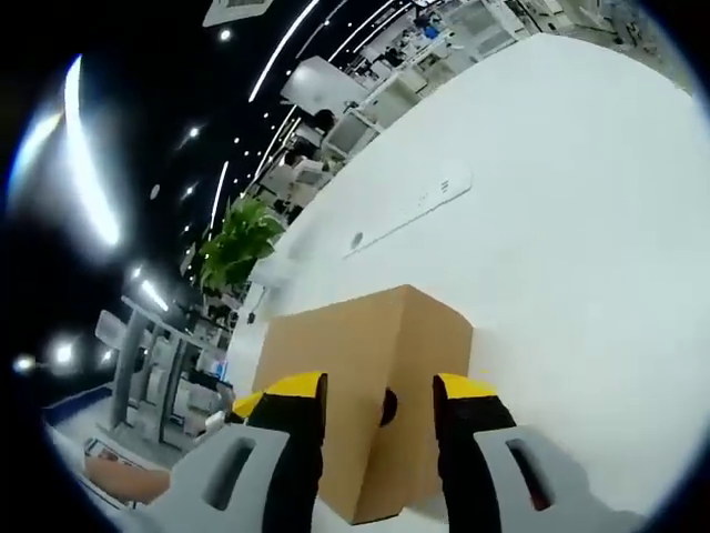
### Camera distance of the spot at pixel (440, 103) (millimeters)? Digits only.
516

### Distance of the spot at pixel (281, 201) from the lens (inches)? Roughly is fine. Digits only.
247

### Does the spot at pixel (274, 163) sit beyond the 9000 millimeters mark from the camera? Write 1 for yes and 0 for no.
0

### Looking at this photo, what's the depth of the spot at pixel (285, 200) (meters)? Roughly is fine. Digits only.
6.23

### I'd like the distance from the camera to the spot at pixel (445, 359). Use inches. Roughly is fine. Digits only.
6

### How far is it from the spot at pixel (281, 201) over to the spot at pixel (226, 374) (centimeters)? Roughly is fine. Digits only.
607

